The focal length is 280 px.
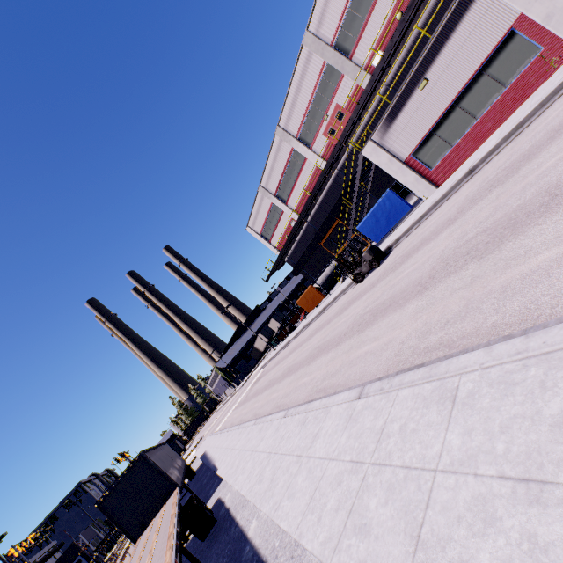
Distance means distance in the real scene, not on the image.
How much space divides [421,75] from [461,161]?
4764mm

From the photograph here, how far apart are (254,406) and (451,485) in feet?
64.8

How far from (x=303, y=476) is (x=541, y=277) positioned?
5.26 metres

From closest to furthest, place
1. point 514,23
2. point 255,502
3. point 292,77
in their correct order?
1. point 255,502
2. point 514,23
3. point 292,77

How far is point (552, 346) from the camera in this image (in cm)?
274

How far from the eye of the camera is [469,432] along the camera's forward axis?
2.91 metres

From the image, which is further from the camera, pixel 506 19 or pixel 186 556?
pixel 506 19

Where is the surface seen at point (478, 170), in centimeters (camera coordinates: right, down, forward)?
(816, -460, 1162)

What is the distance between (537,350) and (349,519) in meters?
2.95

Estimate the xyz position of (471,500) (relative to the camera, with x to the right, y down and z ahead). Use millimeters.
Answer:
(1629, 1878, 2408)

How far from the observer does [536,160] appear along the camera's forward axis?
23.6 feet

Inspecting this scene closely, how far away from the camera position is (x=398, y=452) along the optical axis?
3.61 meters

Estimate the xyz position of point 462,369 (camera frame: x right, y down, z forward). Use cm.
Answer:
(233, 114, 362)

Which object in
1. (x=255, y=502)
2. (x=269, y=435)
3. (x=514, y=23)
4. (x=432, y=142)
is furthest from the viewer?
(x=432, y=142)

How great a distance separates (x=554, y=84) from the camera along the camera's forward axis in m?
9.69

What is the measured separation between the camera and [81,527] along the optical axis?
66.0 meters

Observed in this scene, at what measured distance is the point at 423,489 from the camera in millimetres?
2904

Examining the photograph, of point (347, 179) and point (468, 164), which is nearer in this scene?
point (468, 164)

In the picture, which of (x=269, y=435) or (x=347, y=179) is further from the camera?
(x=347, y=179)

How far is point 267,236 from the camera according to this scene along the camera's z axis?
4122 cm

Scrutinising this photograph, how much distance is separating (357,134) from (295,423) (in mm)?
24823

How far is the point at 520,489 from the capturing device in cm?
216

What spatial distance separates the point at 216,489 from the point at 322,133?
28320 millimetres
